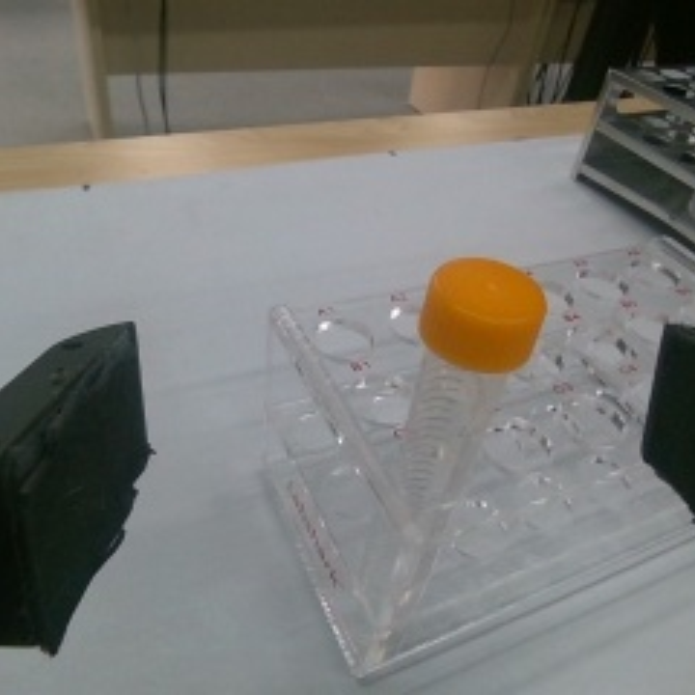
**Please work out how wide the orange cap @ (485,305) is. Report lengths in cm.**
2.0 centimetres

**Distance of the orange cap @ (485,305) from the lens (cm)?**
10.7 centimetres

